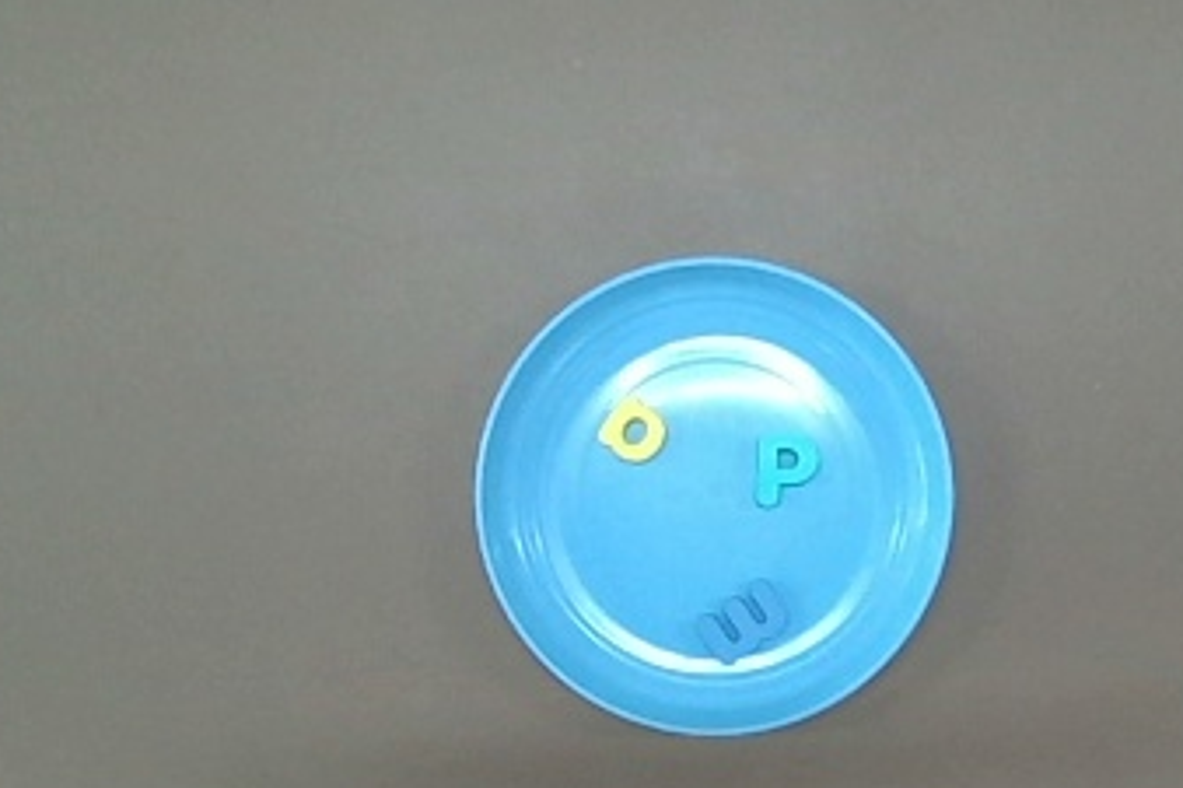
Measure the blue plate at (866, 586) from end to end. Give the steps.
Actual span ≈ 19.8 cm
Edges: (474, 499), (953, 499)
Span in the image = 953 − 474 = 479 px
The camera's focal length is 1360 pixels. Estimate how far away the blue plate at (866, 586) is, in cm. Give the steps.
Depth = focal length × actual span ÷ span in the image = 1360 × 19.8 ÷ 479 = 56.2 cm
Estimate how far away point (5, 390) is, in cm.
57.5
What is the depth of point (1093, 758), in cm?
59.7
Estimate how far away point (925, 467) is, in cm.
56.5
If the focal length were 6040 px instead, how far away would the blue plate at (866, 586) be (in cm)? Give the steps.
Depth = focal length × actual span ÷ span in the image = 6040 × 19.8 ÷ 479 = 249.7 cm
